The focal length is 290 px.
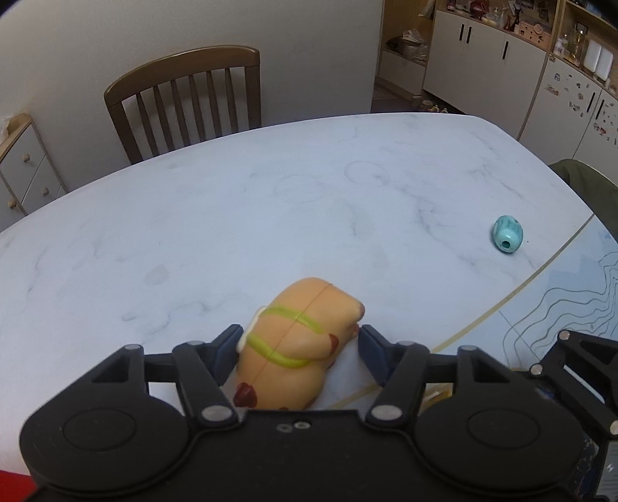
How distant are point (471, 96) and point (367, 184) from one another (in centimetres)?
211.6

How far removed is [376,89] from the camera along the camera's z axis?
227.2 cm

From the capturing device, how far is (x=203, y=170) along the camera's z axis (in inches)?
10.51

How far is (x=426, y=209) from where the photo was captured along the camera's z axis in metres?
0.238

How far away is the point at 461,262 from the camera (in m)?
0.204

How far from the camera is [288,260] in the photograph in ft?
0.666

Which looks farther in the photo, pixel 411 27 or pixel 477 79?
pixel 411 27

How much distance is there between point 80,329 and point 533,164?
57.7 cm

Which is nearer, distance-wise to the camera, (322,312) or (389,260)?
(322,312)

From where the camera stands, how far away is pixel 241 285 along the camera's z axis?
0.190 m

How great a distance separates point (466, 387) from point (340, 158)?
258 millimetres

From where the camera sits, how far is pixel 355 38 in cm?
80.6

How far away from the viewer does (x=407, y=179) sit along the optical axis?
0.262 metres

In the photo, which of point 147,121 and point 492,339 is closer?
point 492,339

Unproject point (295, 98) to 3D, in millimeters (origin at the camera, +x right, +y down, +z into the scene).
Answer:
(-29, -603, 927)

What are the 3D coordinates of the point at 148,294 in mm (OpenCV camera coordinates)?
(-110, 22, 184)

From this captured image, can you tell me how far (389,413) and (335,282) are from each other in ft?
0.447
